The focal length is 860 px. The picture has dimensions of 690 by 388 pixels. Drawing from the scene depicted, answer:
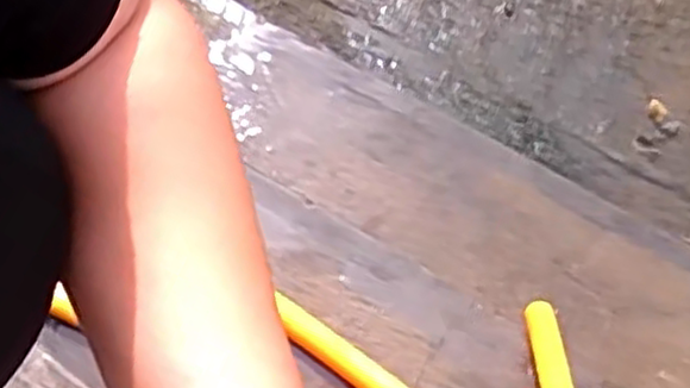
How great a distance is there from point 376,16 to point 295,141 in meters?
0.490

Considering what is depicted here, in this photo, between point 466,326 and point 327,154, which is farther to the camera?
point 327,154

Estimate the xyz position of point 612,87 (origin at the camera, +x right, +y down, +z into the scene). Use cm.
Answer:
(47.6, -19.0, 153.7)

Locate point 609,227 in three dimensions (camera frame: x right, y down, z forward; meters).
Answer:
(0.341, 0.044, 1.115)

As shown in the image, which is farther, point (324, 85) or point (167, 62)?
point (324, 85)

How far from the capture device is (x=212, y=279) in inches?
12.96

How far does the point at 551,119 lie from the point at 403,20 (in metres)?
0.321

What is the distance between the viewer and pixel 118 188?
31.9 cm

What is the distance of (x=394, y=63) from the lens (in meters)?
1.553

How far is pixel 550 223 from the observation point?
110.9cm

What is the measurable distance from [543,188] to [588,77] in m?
0.488

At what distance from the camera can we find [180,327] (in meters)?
0.314

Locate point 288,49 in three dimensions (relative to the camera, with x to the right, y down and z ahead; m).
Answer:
(-0.082, -0.209, 1.238)

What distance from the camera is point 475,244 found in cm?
109.3

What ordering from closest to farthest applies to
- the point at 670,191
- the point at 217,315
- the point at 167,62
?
the point at 217,315 → the point at 167,62 → the point at 670,191

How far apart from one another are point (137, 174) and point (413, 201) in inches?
31.63

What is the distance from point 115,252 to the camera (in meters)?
0.320

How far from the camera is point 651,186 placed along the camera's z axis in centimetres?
144.9

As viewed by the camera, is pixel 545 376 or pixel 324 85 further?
pixel 324 85

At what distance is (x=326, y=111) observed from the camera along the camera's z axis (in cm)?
121.6

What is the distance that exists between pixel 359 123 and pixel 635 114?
0.586 m

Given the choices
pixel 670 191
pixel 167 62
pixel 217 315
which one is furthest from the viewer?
pixel 670 191

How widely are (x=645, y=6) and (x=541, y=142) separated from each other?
361 millimetres
